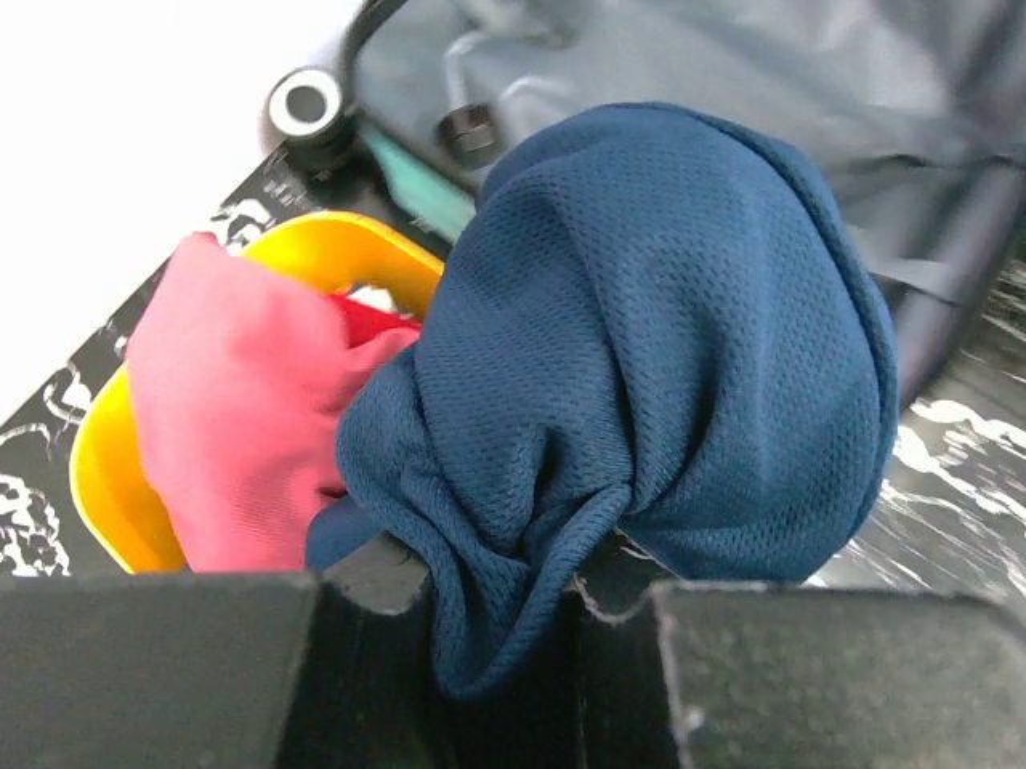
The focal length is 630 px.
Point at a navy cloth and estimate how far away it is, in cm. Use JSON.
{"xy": [642, 337], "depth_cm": 9.3}
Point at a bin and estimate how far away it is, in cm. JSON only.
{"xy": [113, 481], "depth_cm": 31.4}
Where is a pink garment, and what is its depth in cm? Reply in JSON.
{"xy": [241, 417], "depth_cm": 25.4}
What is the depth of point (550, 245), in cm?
10.2
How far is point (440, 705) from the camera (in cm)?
8.1
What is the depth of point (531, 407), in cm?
9.3
